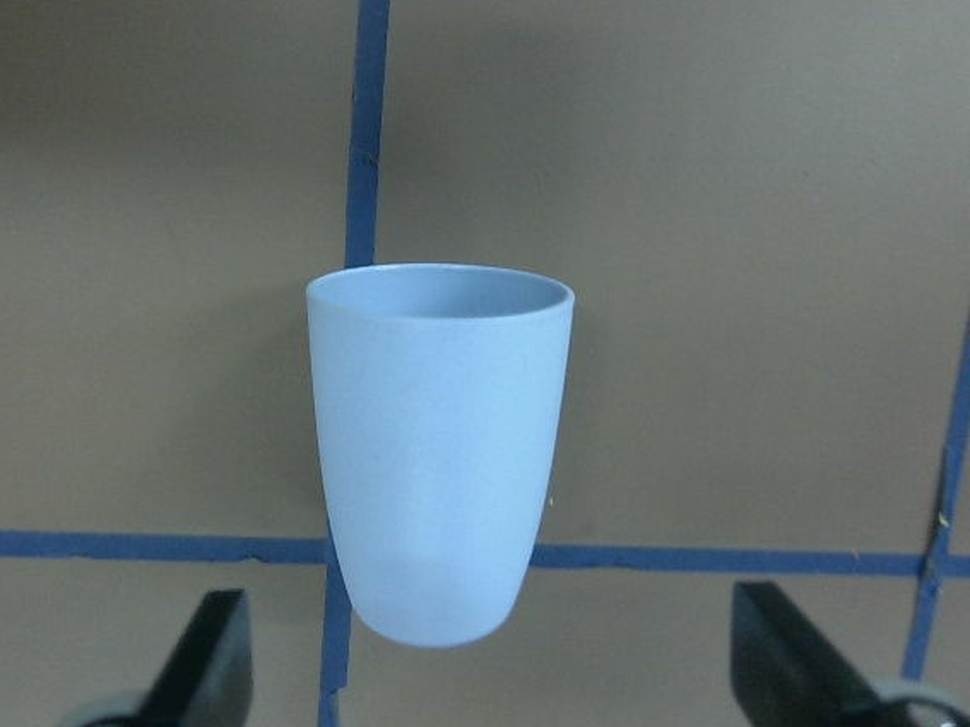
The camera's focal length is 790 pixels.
> What would you say the width of the cup is, in centimetres? Roughly is fine. Just the number.
7
> What's the physical length of the cup, in centimetres? Roughly is fine. Just the number.
12
